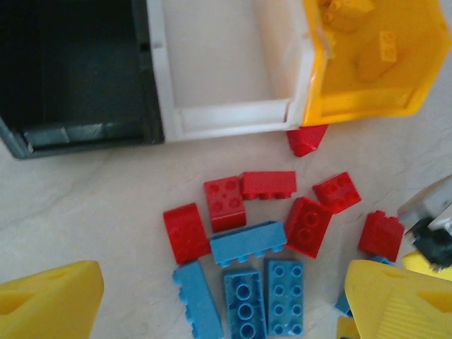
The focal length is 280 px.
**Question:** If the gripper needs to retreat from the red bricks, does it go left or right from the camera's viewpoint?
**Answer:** left

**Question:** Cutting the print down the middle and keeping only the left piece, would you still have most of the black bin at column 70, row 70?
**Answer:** yes

